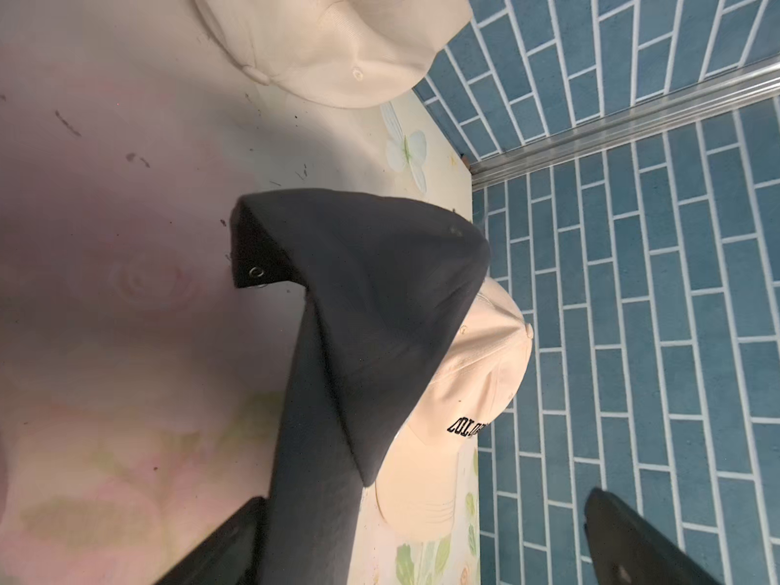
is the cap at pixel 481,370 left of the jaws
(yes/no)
no
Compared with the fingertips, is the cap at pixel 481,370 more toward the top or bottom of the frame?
top
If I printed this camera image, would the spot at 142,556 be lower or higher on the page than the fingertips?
lower
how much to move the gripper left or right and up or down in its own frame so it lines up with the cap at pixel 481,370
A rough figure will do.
right by 0.05 meters, then down by 0.10 meters
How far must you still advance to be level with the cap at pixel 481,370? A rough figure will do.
0.19 meters
